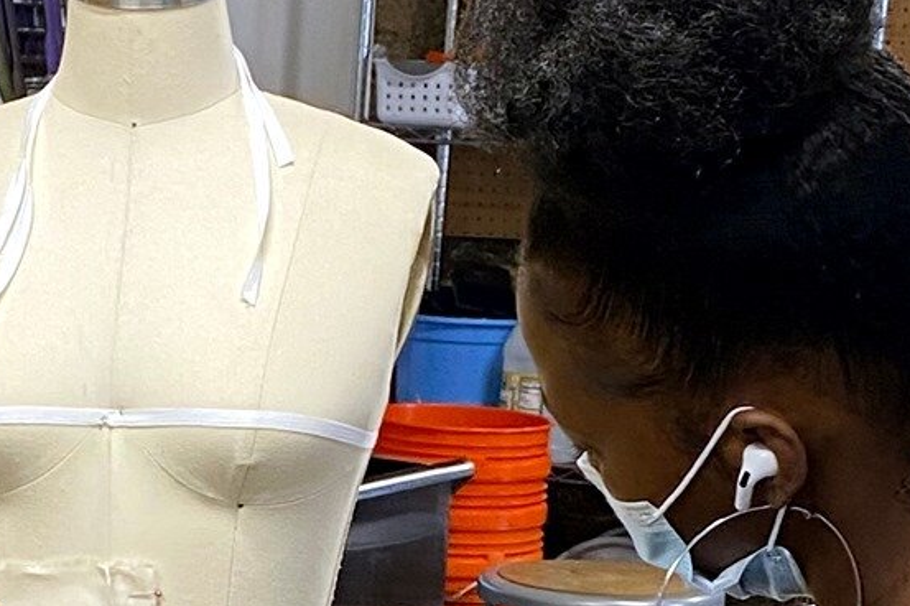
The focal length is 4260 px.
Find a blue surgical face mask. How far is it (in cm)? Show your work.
Pixel: (673, 549)
Endpoints: (580, 463), (807, 596)
Span in the image = sqrt((807 - 580)^2 + (596 - 463)^2) = 263 px
Actual span: about 10.2 cm
Depth = focal length * actual span / span in the image = 4260 * 10.2 / 263 = 165.2 cm
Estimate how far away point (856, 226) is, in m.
1.555
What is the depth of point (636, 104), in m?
1.557
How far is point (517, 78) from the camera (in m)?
1.586
